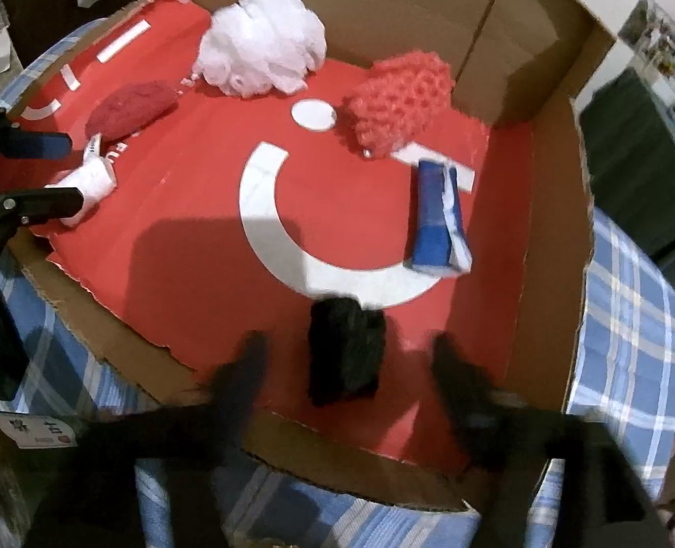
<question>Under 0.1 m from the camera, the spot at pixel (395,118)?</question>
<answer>no</answer>
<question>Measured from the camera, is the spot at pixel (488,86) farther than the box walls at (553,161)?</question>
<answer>yes</answer>
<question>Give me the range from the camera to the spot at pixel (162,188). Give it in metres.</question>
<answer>I'd say 0.161 m.</answer>
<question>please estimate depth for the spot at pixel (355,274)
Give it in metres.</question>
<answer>It's roughly 0.159 m from the lens.</answer>
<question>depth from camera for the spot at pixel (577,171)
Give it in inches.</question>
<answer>4.5 in from the camera.</answer>
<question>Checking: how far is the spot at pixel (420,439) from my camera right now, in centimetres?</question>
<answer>It's about 12.9 cm away.</answer>
